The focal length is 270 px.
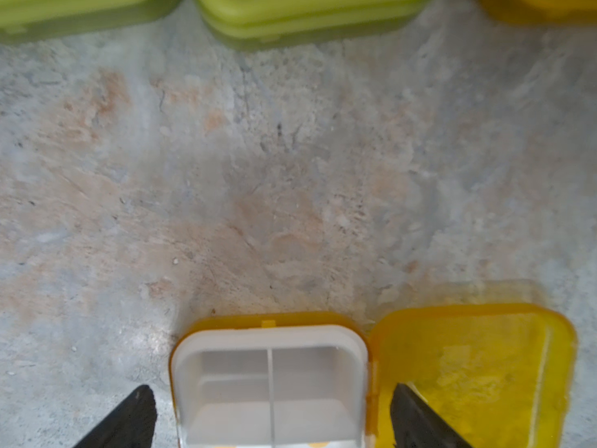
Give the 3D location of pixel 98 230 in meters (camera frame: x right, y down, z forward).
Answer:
(-0.073, 0.002, 0.092)

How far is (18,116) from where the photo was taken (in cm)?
8.4

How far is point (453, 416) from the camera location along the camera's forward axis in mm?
118

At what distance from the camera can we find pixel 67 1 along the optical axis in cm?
6.6

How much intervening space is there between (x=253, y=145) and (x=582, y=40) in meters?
0.111

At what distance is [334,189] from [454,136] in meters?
0.044

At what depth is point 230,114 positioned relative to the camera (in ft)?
0.303

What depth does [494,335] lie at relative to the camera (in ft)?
0.375

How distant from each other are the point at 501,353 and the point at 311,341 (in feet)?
0.254

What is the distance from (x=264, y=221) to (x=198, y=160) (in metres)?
0.030

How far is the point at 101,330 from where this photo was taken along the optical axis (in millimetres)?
97

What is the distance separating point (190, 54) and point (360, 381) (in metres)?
0.122

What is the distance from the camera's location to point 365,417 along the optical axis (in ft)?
0.361

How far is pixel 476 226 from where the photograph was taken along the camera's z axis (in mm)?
108

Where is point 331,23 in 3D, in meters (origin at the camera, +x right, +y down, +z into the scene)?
(0.008, -0.051, 0.079)

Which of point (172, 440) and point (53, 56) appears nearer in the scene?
point (53, 56)

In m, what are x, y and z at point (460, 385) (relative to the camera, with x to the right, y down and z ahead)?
(0.065, 0.061, 0.116)

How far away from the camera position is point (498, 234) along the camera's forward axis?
0.360 feet

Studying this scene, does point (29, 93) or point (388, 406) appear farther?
point (388, 406)

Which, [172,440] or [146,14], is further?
[172,440]

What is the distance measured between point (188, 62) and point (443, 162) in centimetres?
9.2
